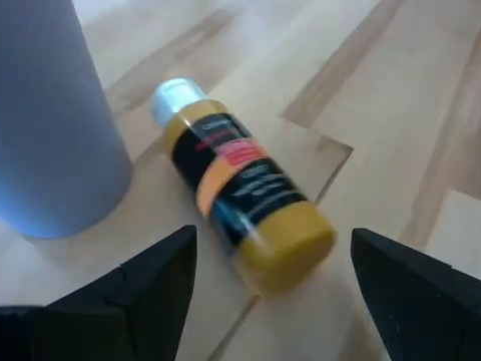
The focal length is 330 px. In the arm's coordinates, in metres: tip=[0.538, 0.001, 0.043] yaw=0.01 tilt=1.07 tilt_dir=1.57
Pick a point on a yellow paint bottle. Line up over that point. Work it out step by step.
Yellow paint bottle: pixel (243, 196)
Going straight down, the gripper lands at: (275, 239)
Gap right in the image: about -0.011 m
Gap up in the image: about 0.008 m
Image right, in the arm's axes = (cos(yaw), sin(yaw)) = (cos(0.01), sin(0.01)) = (1.000, 0.010)
Image up, in the arm's axes = (-sin(yaw), cos(yaw)) = (-0.010, 1.000)
Move = gap right * image right + gap up * image up = -0.011 * (1.000, 0.010) + 0.008 * (-0.010, 1.000) = (-0.011, 0.008) m
Target = tip + move = (0.538, 0.001) + (-0.011, 0.008) = (0.527, 0.009) m
Length of the move = sqrt((-0.011)^2 + 0.008^2) = 0.014 m
Already lined up (within 0.02 m)? 0.014 < 0.02, so yes
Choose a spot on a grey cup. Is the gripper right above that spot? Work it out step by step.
Grey cup: pixel (12, 110)
Going straight down, the gripper lands at: (275, 239)
Gap right in the image: about -0.073 m
Gap up in the image: about 0.014 m
Image right, in the arm's axes = (cos(yaw), sin(yaw)) = (cos(0.01), sin(0.01)) = (1.000, 0.010)
Image up, in the arm's axes = (-sin(yaw), cos(yaw)) = (-0.010, 1.000)
Move = gap right * image right + gap up * image up = -0.073 * (1.000, 0.010) + 0.014 * (-0.010, 1.000) = (-0.073, 0.013) m
Target = tip + move = (0.538, 0.001) + (-0.073, 0.013) = (0.465, 0.014) m
Length of the move = sqrt((-0.073)^2 + 0.013^2) = 0.074 m
Lined up (within 0.02 m)? 0.074 >= 0.02, so no
